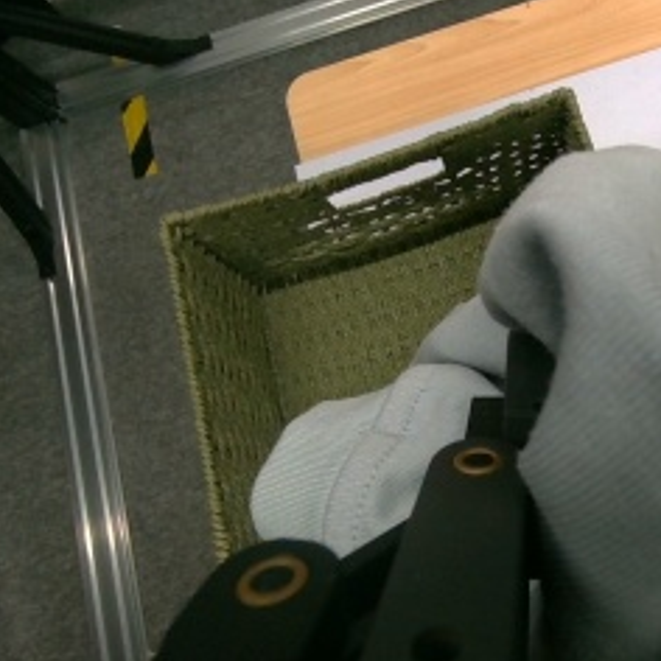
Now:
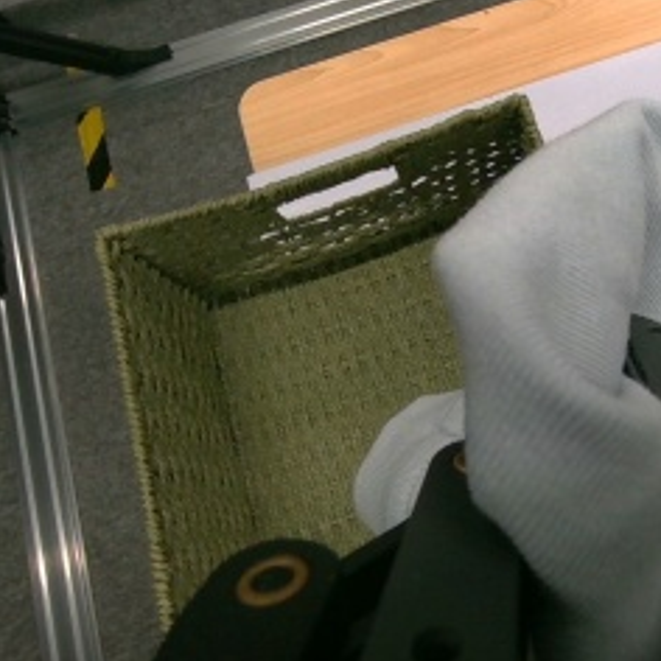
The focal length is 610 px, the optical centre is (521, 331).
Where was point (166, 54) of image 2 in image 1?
[207, 44]
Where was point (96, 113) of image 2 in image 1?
[140, 102]
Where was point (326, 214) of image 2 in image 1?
[374, 203]
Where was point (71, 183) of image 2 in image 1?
[116, 170]
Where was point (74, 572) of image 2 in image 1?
[118, 546]
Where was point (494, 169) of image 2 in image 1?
[537, 160]
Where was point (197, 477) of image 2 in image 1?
[251, 454]
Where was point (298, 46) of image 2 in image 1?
[333, 36]
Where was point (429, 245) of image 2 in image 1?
[472, 233]
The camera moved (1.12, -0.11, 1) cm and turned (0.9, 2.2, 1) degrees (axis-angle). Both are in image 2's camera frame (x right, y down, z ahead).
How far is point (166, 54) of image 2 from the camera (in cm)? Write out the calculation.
In image 1: (207, 44)
Lens distortion: small
With the camera's turn undone = (207, 44) rotated by (-0.9, -2.2, -1) degrees = (174, 56)
Parallax in x = 174 − 166 = 8 px, too small to triangulate
Depth by eye ≈ 122.7 cm
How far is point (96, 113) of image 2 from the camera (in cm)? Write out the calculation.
In image 1: (140, 102)
Lens distortion: small
With the camera's turn undone = (140, 102) rotated by (-0.9, -2.2, -1) degrees = (105, 114)
Parallax in x = 105 − 96 = 9 px, too small to triangulate
Depth by eye ≈ 122.7 cm
